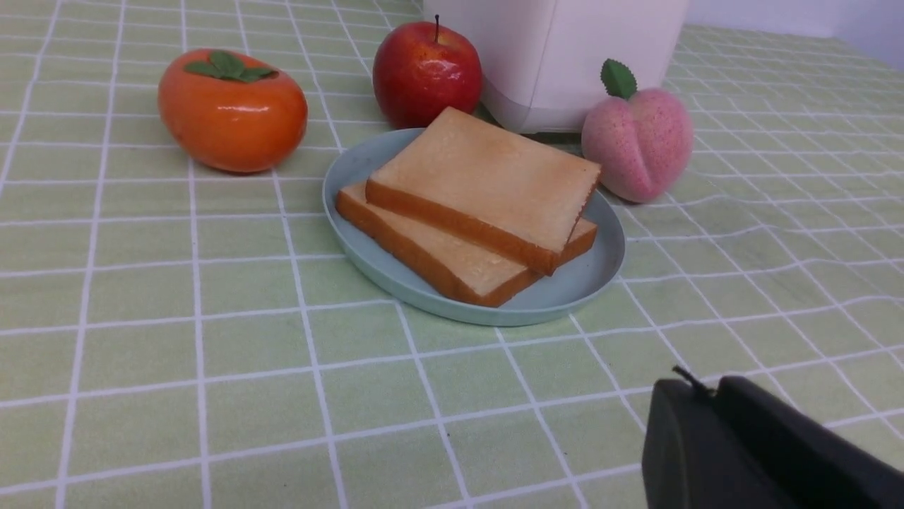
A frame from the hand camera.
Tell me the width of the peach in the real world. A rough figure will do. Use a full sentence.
A gripper closing on the peach needs an opening of about 8 centimeters.
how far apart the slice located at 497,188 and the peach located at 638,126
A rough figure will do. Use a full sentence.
The direct distance between the slice located at 497,188 and the peach located at 638,126 works out to 12 centimeters.
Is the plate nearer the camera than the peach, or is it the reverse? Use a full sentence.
For the plate versus the peach, closer to the camera is the plate.
